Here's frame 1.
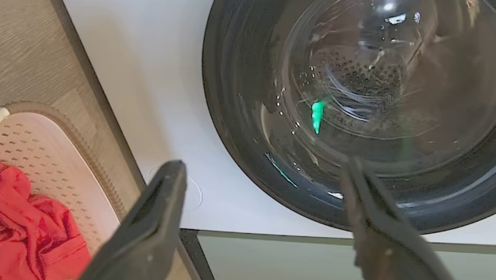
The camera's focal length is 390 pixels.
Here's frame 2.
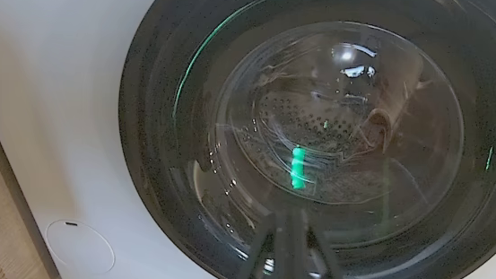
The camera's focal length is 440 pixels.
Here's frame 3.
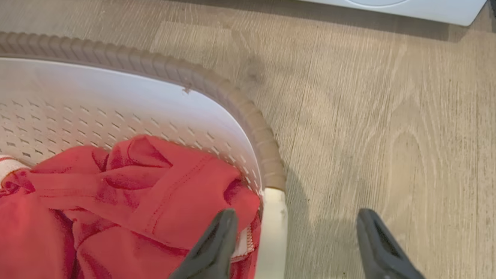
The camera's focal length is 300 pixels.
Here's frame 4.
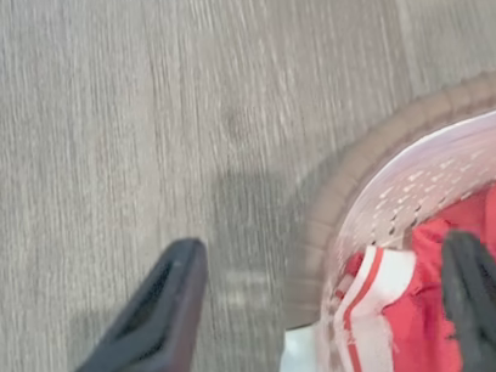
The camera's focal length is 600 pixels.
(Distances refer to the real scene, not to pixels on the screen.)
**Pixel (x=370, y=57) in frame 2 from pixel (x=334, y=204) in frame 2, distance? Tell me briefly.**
It's about 20 centimetres.

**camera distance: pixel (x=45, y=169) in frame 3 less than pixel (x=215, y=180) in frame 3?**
no

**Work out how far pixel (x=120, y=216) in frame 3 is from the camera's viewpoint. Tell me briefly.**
I'd estimate 21 centimetres.

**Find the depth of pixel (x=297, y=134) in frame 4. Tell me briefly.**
33 centimetres or so.

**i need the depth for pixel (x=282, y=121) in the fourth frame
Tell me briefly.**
Around 33 centimetres.

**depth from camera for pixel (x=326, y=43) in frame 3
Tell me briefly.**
I'd estimate 34 centimetres.

